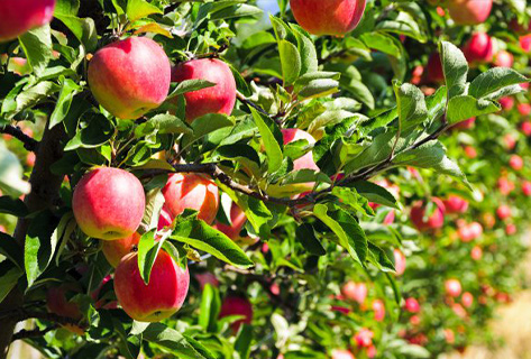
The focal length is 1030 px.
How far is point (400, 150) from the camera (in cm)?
103.4
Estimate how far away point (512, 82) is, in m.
0.990
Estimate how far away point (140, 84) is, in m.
0.958
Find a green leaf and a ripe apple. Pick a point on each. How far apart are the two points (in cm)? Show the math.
Green leaf: at (210, 241), depth ≈ 100.0 cm
Ripe apple: at (130, 76), depth ≈ 95.8 cm
Offset in the image plane ≈ 17.2 cm
Depth offset = 100.0 - 95.8 = 4.2 cm
Distance = √(offset in the image plane² + depth offset²) = √(17.2² + 4.2²) = 17.7 cm
